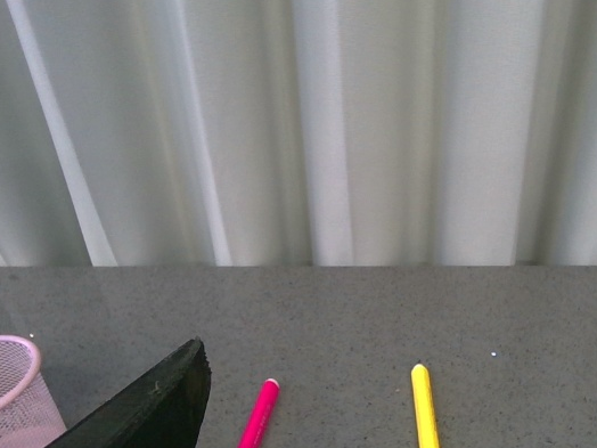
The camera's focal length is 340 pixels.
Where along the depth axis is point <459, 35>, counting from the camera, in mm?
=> It's roughly 388 mm from the lens.
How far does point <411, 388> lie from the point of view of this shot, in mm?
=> It's about 327 mm away.
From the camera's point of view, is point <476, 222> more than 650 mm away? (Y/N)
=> N
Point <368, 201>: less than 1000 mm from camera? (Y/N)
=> Y
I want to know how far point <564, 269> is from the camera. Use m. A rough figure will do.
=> It's roughly 0.44 m from the lens.
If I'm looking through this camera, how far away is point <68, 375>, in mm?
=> Estimated at 423 mm.
